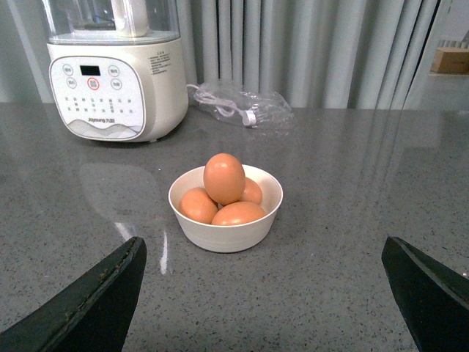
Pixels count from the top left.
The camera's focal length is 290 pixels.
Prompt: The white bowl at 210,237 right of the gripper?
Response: No

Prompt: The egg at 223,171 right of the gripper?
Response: No

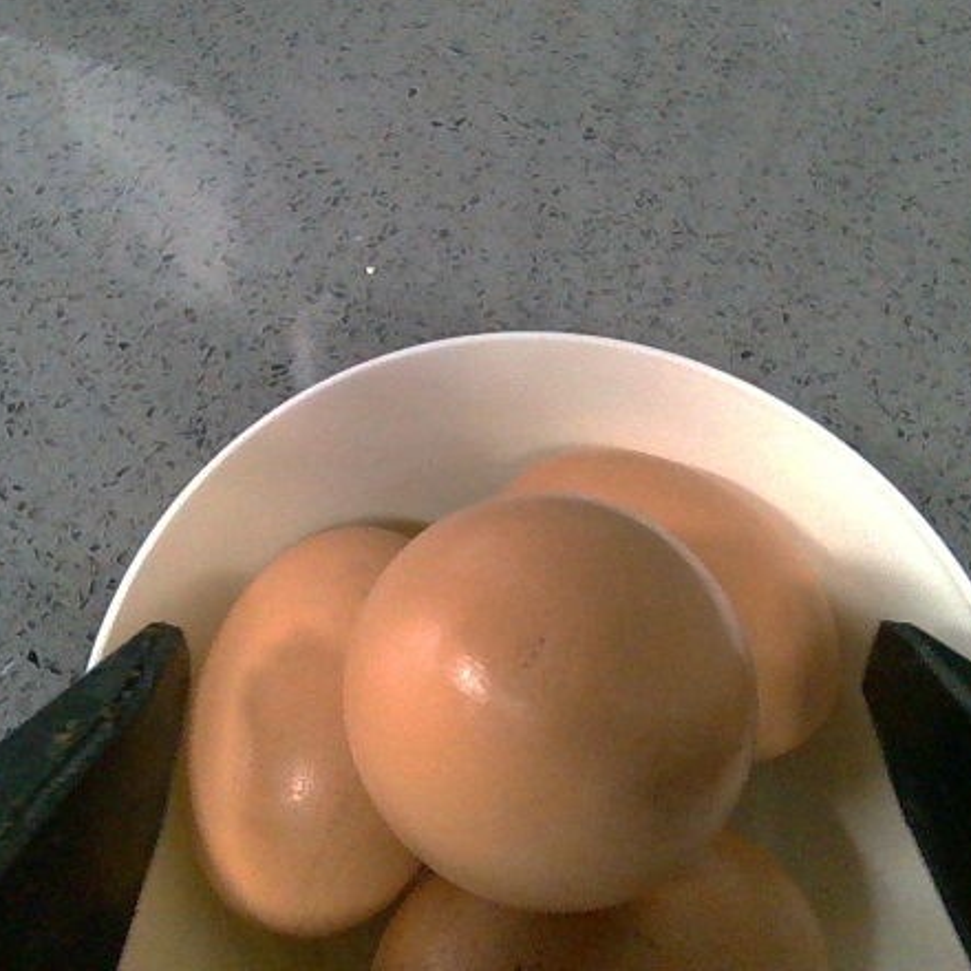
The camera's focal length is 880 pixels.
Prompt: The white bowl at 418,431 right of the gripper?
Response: No

